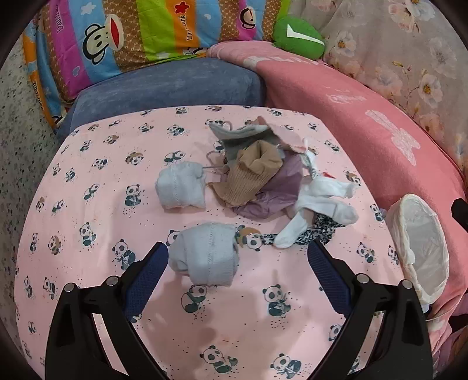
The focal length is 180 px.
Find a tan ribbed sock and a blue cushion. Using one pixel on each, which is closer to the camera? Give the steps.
Tan ribbed sock: at (257, 162), depth ≈ 17.3 cm
Blue cushion: at (195, 81), depth ≈ 51.0 cm
Compare the depths: 17.3 < 51.0
Closer: tan ribbed sock
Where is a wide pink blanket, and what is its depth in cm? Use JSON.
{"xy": [356, 111], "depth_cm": 38.7}
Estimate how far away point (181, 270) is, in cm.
15.0
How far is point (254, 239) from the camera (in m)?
0.201
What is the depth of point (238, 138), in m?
0.203
